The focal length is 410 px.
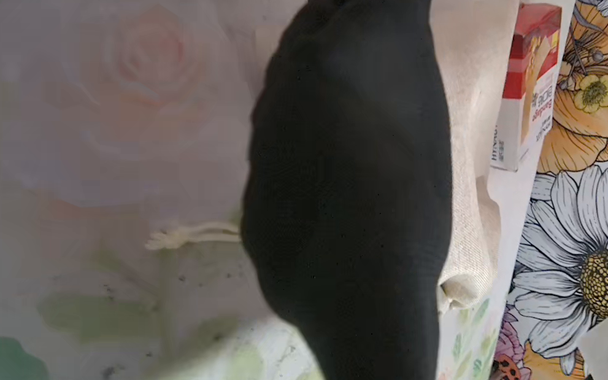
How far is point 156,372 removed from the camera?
0.741 feet

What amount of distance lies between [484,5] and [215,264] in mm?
222

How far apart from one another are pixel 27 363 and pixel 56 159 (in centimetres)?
7.5

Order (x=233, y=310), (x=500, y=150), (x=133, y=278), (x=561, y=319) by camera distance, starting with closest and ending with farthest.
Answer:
1. (x=133, y=278)
2. (x=233, y=310)
3. (x=500, y=150)
4. (x=561, y=319)

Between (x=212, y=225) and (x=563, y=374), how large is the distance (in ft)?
2.277

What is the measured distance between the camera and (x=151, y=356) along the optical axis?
0.221 meters

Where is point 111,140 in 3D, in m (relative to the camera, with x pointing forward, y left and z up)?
(0.186, 0.072, 0.018)

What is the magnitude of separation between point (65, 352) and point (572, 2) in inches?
25.83

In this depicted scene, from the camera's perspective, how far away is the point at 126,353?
0.213 meters

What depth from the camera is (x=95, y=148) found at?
0.601 feet

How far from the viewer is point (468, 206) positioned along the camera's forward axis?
0.223 m

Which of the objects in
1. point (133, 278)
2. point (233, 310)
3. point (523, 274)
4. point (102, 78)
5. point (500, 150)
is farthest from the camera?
point (523, 274)

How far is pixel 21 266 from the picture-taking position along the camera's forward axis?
0.178 metres

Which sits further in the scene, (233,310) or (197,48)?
(233,310)

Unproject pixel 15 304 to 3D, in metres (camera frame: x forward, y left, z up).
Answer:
(0.180, 0.101, -0.039)

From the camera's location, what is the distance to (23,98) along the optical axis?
165 millimetres

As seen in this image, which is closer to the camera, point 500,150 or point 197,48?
point 197,48

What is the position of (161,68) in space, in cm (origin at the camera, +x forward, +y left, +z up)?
(19.1, 5.6, 4.8)

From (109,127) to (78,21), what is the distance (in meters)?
0.037

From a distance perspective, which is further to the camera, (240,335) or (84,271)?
(240,335)

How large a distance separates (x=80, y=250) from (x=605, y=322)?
0.945 ft

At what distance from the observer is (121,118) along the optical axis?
0.610 ft

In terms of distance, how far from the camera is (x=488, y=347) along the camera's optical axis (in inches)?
23.89
